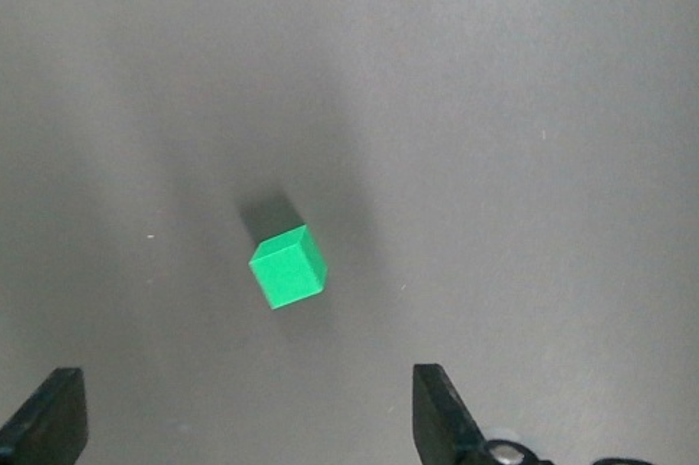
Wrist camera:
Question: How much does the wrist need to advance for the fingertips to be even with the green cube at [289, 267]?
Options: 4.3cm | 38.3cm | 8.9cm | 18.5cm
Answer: 18.5cm

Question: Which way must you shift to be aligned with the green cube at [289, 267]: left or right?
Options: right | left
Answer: right

